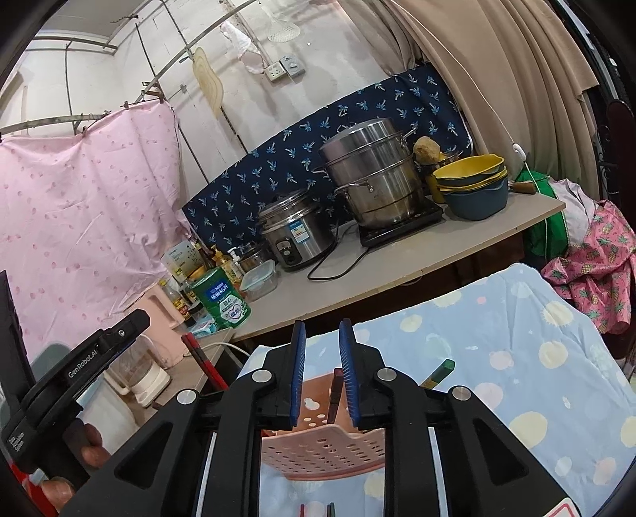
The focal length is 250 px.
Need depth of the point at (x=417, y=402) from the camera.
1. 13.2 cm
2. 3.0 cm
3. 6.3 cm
3

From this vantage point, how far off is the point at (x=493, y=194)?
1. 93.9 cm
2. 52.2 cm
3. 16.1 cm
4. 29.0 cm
2

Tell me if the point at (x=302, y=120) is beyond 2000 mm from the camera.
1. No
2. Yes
1

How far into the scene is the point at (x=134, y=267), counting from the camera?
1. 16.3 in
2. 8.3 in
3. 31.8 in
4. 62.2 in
3

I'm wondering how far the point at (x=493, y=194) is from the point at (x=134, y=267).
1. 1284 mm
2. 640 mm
1

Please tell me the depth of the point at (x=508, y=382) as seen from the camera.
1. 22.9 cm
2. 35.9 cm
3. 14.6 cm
1

